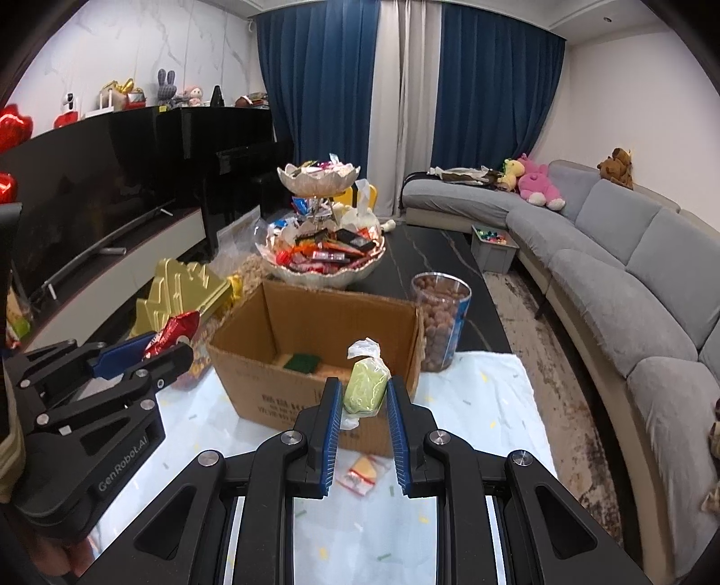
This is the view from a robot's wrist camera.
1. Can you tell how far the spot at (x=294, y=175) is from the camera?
58.4 cm
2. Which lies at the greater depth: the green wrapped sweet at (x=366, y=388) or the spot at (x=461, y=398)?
The spot at (x=461, y=398)
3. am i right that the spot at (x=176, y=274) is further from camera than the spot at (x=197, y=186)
No
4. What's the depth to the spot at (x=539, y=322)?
124.0 cm
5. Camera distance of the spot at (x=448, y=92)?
186.9 cm
